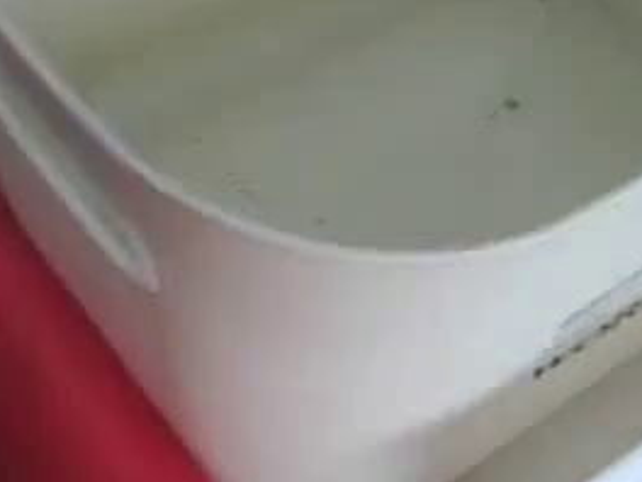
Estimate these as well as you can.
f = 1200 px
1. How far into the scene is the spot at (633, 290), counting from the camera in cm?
roughly 24.8 centimeters
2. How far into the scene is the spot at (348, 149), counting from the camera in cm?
roughly 35.7 centimeters
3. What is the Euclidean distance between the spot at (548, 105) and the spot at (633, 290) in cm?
roughly 13.5 centimeters
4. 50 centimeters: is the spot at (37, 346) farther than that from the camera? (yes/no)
no
